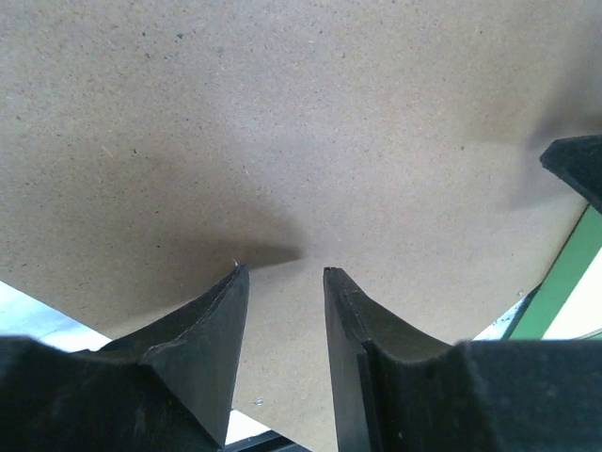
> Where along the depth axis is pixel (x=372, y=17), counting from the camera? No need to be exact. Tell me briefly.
Judging by eye, pixel (x=372, y=17) is 5 inches from the camera.
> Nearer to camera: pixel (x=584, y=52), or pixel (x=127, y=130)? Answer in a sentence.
Out of pixel (x=584, y=52) and pixel (x=127, y=130), closest to the camera is pixel (x=127, y=130).
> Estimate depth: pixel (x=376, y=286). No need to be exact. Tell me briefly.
The image puts pixel (x=376, y=286) at a depth of 8 inches.
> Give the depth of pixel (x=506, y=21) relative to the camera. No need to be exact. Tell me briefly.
Judging by eye, pixel (x=506, y=21) is 6 inches from the camera.
